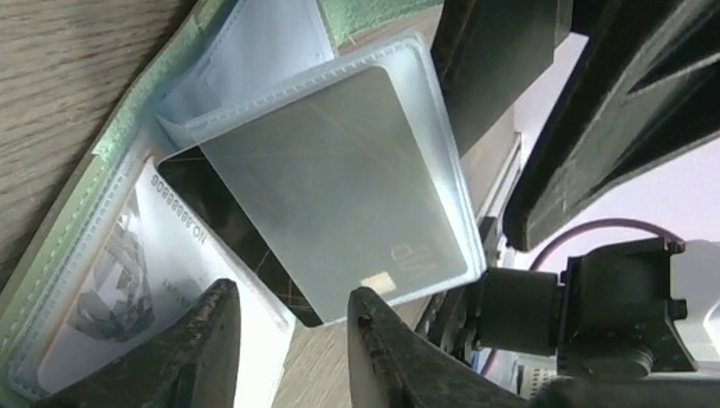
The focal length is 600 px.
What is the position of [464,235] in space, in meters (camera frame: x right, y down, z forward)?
(0.024, 0.007, 0.144)

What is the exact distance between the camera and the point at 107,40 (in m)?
0.121

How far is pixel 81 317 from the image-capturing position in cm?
10.7

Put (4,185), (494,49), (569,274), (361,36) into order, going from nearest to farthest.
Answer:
(4,185)
(494,49)
(361,36)
(569,274)

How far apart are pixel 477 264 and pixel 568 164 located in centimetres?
3.7

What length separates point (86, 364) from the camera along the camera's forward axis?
108 mm

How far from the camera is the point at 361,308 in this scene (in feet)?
0.401

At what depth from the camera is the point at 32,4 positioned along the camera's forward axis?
10.4 cm

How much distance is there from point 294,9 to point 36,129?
93 mm

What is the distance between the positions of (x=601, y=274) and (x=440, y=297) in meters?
0.112

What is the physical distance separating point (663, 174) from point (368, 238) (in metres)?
0.633

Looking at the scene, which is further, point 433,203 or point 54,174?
point 433,203

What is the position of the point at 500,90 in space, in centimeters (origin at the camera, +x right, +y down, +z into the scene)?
(3.6, -3.0, 16.3)

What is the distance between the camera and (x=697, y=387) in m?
0.036

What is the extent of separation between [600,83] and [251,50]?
8.4 cm

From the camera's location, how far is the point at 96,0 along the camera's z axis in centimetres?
11.8

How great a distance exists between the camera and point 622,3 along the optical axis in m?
0.120

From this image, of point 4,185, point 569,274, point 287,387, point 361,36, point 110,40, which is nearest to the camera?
point 4,185

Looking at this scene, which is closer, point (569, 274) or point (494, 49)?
point (494, 49)

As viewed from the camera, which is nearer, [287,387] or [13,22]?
[13,22]

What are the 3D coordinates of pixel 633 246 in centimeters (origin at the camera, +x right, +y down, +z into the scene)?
(18.4, 2.9, 42.6)

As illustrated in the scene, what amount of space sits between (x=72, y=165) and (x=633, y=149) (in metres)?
0.124

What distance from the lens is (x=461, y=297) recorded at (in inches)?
16.87
